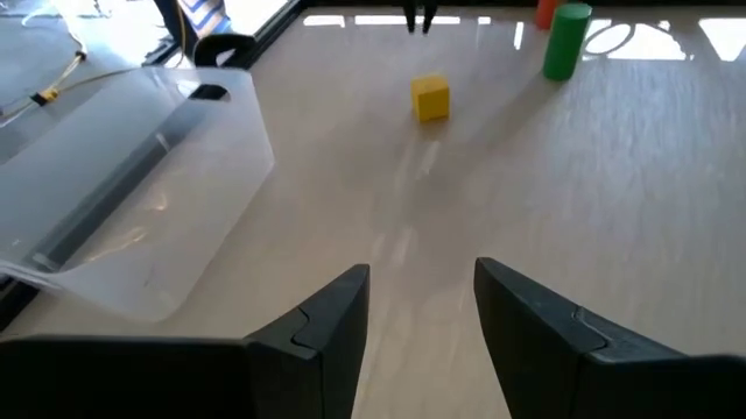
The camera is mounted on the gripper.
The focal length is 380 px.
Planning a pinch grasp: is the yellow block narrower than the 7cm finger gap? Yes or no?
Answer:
yes
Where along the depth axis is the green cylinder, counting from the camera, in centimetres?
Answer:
33.5
